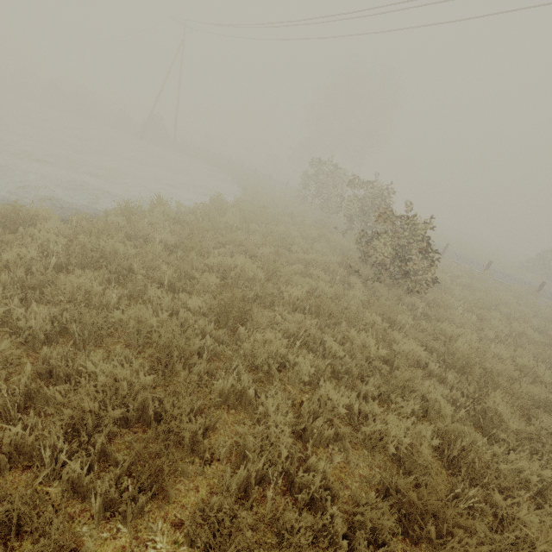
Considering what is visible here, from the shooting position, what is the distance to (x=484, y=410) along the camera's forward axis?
441cm

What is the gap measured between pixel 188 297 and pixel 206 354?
1.10m

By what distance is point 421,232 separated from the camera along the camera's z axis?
7.41 m

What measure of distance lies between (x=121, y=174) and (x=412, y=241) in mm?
13621

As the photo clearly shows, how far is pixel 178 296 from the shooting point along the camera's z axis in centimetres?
471

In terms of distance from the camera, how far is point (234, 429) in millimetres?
3133

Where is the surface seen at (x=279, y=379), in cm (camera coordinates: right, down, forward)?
(6, 152, 407)

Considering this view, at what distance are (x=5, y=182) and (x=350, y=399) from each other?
10.8 metres

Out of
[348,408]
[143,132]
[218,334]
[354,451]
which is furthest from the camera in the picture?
[143,132]

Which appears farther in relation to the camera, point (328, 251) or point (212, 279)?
point (328, 251)

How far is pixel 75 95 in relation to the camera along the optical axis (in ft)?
109

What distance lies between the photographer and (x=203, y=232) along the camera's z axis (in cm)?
748

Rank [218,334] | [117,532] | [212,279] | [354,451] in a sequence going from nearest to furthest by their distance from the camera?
1. [117,532]
2. [354,451]
3. [218,334]
4. [212,279]

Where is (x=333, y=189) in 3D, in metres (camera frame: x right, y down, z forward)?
(3.66, -5.53, 17.59)

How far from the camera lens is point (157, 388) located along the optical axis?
331 centimetres

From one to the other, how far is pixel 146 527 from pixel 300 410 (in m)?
1.85

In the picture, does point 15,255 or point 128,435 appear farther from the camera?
point 15,255

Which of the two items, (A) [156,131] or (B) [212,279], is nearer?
(B) [212,279]

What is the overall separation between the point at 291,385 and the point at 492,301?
1001 centimetres

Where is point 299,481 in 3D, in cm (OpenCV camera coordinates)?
(22, 193, 259)

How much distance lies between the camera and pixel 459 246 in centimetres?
2664
